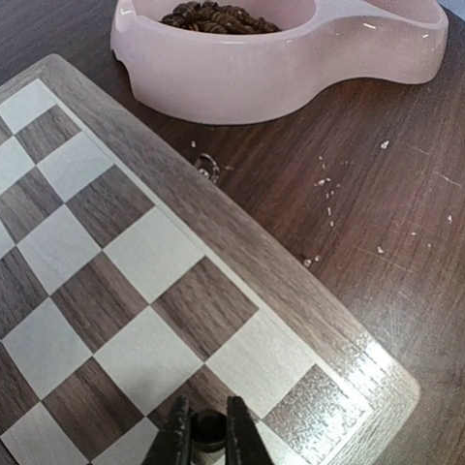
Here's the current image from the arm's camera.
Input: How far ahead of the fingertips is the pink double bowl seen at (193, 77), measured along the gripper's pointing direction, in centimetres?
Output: 11.9
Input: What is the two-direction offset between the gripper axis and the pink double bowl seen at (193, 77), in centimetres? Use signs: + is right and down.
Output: (-0.9, -10.1)
